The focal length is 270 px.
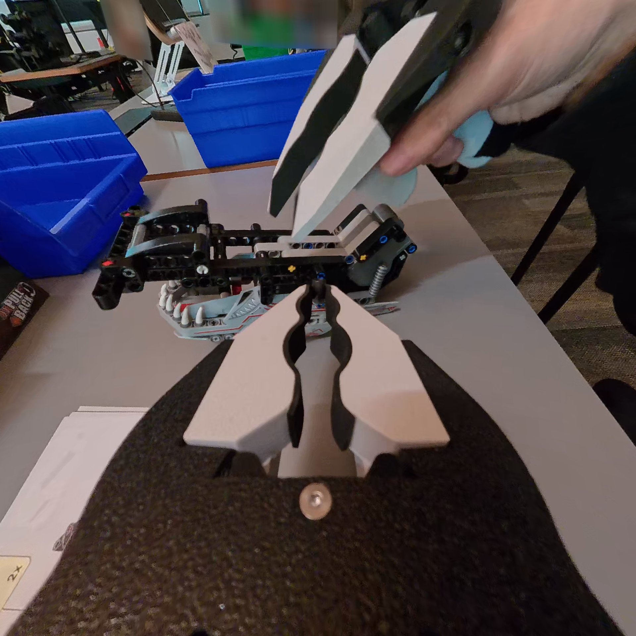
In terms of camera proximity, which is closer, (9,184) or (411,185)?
(411,185)

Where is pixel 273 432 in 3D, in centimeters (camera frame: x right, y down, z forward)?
(-1.1, 2.9, 6.8)

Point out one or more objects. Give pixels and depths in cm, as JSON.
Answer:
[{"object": "grey table", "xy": [490, 351], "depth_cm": 19.1}, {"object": "Lego model", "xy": [206, 254], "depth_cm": 13.3}, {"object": "small dark pin", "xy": [318, 285], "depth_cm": 14.4}]

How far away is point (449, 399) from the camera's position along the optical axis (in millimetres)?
75

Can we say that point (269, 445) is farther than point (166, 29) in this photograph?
No

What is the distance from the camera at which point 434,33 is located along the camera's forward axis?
9.9 cm

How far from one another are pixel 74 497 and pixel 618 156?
35.8 cm

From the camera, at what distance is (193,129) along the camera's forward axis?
1.313 ft

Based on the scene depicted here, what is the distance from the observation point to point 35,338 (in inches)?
9.46

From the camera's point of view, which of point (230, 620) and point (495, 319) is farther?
point (495, 319)

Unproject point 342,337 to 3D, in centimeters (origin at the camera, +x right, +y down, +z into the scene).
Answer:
(0.9, 0.7, 10.1)

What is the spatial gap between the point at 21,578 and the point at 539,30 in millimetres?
345

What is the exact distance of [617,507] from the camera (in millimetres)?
131

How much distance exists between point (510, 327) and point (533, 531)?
187 millimetres

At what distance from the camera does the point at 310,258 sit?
159mm

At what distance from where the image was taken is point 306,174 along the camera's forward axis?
0.178m

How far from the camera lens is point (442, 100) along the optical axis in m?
0.122

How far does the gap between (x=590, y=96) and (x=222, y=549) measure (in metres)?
0.218
